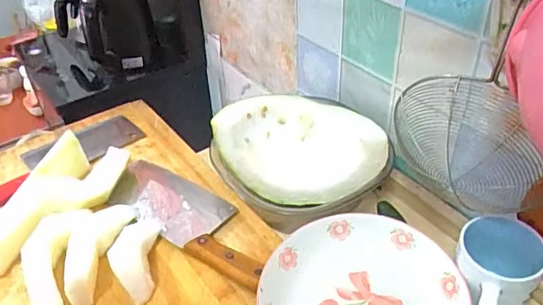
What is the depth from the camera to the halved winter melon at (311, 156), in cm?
63.2
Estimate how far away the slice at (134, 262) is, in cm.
55.2
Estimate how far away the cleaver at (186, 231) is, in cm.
60.1
